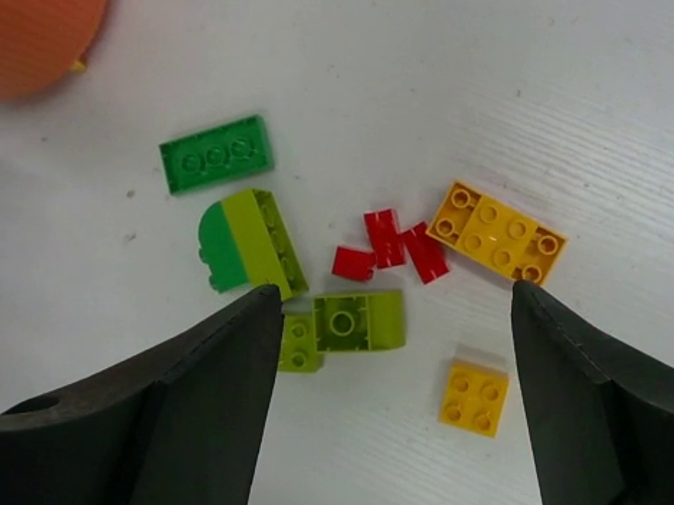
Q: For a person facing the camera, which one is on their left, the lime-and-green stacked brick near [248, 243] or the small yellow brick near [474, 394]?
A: the small yellow brick
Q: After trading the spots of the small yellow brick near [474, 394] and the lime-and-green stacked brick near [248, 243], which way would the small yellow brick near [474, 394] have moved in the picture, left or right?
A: left
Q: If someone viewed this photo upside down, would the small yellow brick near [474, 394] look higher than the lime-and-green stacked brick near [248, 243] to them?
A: yes
